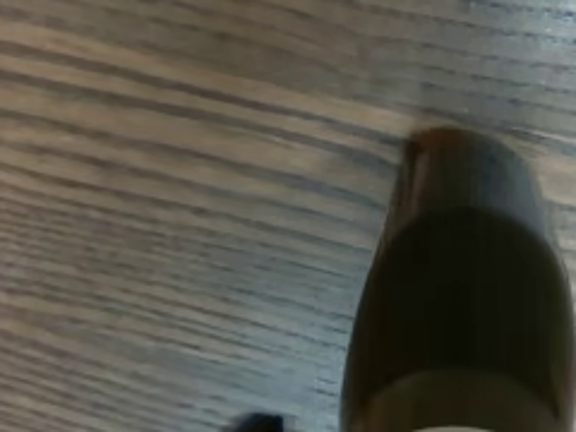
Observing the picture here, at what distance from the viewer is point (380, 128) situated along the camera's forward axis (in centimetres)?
16.7

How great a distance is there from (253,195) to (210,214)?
0.45 inches

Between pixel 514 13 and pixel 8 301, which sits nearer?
pixel 514 13

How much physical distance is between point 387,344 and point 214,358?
0.10 meters

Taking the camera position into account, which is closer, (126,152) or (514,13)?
(514,13)

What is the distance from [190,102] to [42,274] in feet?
0.19

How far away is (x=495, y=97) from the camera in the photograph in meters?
0.16

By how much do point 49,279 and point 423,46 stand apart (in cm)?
10.5

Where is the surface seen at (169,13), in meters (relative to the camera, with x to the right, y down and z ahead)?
(-0.024, -0.043, 0.170)

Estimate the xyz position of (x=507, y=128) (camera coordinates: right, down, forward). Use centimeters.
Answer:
(4.7, -1.9, 16.1)

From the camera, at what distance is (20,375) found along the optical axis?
0.21 m

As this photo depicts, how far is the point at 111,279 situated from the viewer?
0.640 ft

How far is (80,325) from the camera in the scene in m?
0.20

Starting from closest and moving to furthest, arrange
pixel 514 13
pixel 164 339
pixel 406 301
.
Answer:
pixel 406 301 → pixel 514 13 → pixel 164 339

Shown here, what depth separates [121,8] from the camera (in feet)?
0.56

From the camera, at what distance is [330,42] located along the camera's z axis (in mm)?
164

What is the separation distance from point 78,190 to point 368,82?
72mm

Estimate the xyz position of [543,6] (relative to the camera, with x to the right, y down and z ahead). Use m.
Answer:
(0.052, -0.043, 0.151)

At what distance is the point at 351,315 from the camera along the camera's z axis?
185 mm

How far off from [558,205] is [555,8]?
1.67 inches

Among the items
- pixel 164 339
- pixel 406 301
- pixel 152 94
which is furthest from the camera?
pixel 164 339

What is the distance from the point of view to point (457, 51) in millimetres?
158

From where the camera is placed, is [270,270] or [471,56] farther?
[270,270]
